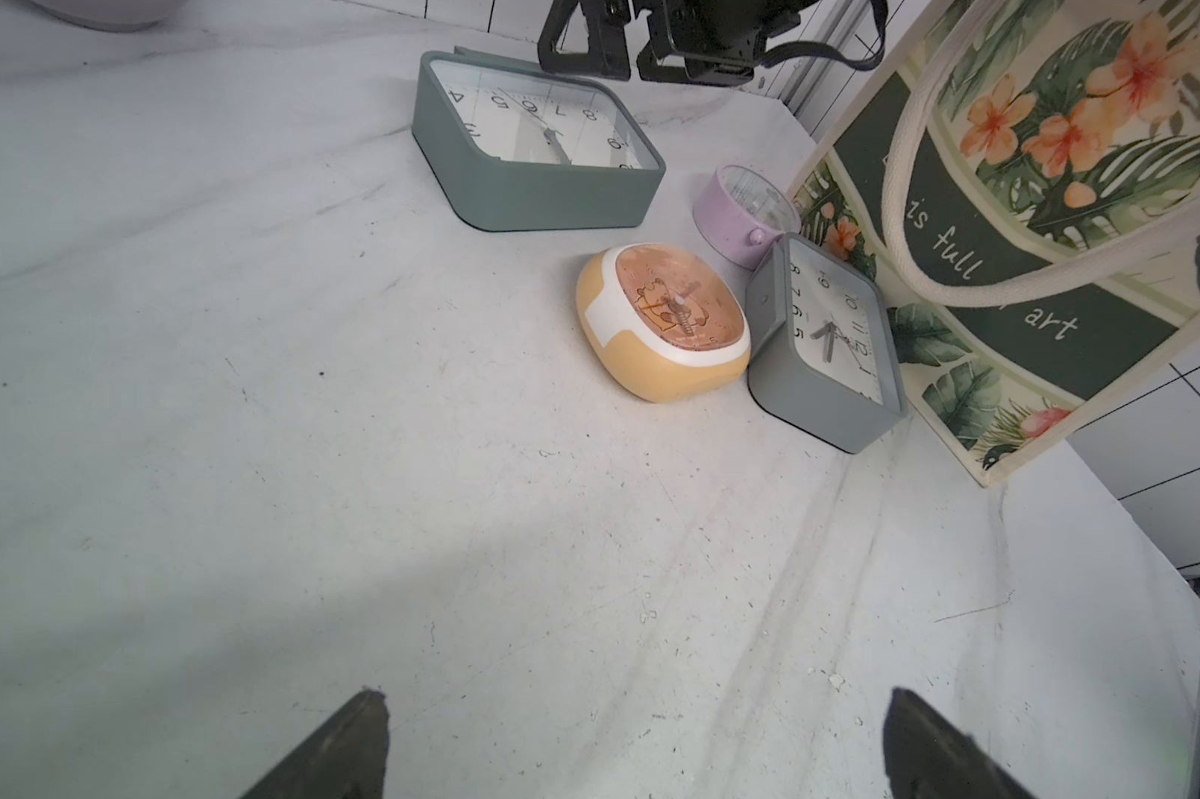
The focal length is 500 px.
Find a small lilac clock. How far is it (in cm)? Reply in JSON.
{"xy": [743, 204], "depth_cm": 40.5}
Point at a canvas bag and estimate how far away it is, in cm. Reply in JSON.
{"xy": [1045, 212], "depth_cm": 31.1}
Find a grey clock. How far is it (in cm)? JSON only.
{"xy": [823, 343], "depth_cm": 32.8}
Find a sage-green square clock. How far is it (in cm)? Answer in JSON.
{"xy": [541, 141], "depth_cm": 31.6}
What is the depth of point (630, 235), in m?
0.36
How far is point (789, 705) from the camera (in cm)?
23.0
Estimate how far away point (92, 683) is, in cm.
13.9
